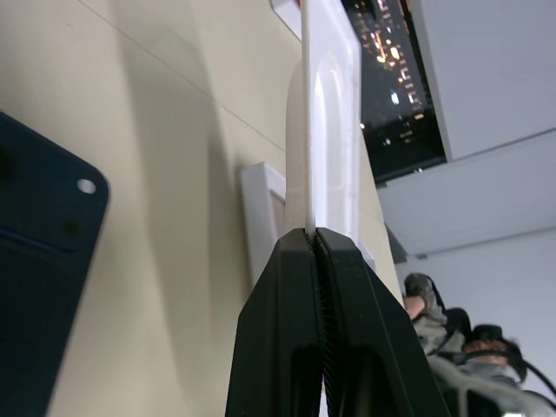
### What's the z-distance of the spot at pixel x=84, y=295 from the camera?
14.9 cm

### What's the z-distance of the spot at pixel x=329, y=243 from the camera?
8.1 cm

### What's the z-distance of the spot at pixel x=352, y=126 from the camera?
18.1 cm

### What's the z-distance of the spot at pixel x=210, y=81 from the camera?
29.7 cm

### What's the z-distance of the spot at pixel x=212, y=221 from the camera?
23.8 cm

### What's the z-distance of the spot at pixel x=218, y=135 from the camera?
28.2 cm

